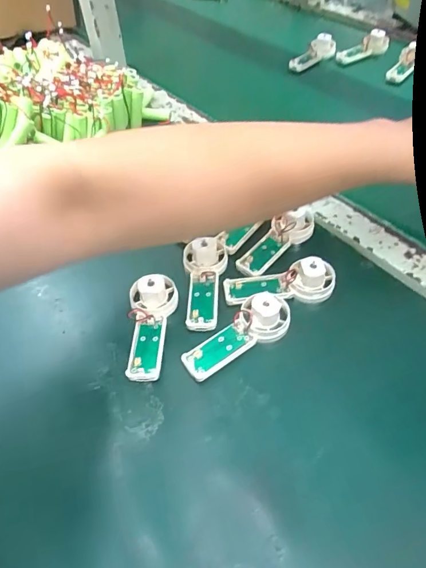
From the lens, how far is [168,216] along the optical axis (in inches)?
11.88

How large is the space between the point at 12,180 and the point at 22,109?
305 millimetres

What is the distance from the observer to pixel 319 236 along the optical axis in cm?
42.1

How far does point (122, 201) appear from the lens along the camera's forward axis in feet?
0.902

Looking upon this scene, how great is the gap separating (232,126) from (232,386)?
0.188 metres

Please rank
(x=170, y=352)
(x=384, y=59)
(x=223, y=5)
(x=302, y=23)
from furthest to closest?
(x=223, y=5)
(x=302, y=23)
(x=384, y=59)
(x=170, y=352)

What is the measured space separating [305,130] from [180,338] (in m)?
0.181

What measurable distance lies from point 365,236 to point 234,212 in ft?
0.521

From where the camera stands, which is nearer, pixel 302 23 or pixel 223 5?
pixel 302 23

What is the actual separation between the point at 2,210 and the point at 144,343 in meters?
0.146

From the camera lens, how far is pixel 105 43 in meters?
0.661

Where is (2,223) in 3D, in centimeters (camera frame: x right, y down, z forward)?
(-11.7, -3.4, 23.6)

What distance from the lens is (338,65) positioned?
0.681 meters

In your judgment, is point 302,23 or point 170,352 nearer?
point 170,352

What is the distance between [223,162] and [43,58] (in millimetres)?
437

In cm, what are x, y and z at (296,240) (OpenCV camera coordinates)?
(7.9, -4.1, 39.9)

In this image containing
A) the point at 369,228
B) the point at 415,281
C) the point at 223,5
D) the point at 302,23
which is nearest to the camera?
the point at 415,281

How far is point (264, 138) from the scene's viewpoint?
301 mm

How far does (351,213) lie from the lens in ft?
1.410

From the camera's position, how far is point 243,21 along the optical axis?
3.186 ft

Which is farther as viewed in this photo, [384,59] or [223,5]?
[223,5]

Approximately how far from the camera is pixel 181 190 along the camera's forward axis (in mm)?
296

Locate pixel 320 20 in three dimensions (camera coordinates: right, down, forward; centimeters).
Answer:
(21.0, -51.5, 82.6)
